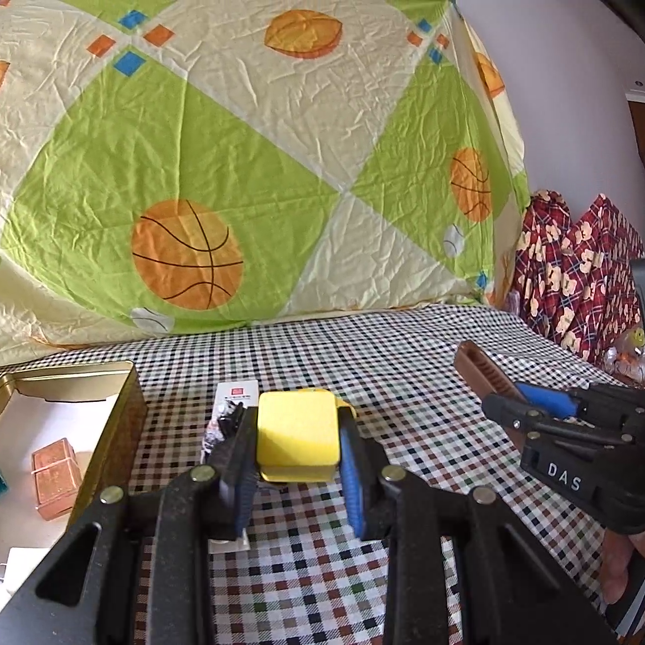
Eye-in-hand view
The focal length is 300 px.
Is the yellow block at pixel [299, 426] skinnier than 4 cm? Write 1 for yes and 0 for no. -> 1
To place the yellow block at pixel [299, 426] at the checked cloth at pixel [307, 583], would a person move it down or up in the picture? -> down
